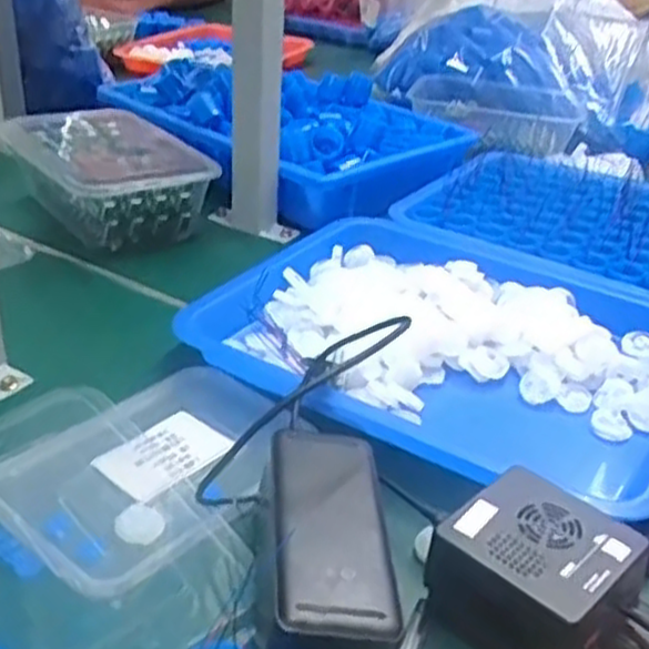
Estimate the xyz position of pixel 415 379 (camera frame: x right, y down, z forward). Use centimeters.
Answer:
(6.1, 3.7, 56.5)

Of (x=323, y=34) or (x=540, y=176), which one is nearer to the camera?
(x=540, y=176)

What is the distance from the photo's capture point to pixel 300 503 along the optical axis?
0.400 metres

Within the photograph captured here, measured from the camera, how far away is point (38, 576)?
16.14 inches

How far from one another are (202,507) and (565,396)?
0.843ft

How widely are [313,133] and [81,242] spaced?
0.760ft

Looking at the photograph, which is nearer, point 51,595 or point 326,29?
point 51,595

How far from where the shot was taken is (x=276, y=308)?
62.7 cm

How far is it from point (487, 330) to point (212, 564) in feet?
0.920

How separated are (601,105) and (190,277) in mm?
607

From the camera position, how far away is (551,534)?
0.392m

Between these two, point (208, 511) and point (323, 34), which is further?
point (323, 34)

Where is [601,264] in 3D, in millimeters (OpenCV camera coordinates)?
(229, -50, 696)

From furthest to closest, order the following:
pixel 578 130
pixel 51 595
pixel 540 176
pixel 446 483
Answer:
1. pixel 578 130
2. pixel 540 176
3. pixel 446 483
4. pixel 51 595

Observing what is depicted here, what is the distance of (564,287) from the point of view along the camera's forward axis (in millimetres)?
654

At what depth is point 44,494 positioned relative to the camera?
44.6 centimetres

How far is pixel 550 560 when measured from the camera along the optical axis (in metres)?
0.377

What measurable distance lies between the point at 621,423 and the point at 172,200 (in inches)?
15.99

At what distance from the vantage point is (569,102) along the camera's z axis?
1031mm

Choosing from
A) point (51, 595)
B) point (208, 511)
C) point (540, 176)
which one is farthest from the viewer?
point (540, 176)

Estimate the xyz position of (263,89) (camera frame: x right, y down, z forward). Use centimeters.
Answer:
(-5.1, -19.8, 71.0)

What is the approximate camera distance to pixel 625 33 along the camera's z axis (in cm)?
104.5

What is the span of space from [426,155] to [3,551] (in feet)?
1.622
